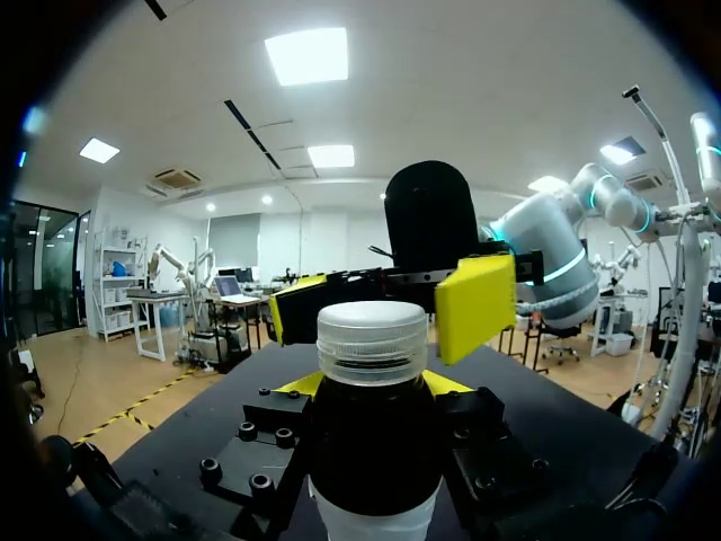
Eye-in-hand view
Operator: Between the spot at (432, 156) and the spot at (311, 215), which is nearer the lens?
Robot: the spot at (432, 156)
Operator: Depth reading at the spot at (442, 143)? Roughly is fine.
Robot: about 2.0 m
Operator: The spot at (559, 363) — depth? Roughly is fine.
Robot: about 2.2 m
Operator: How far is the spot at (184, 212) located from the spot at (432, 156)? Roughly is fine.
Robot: about 3.7 m
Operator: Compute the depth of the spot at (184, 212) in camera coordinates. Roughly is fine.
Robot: about 2.9 m
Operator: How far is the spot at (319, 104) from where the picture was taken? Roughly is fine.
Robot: about 1.4 m
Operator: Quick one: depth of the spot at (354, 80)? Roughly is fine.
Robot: about 1.2 m
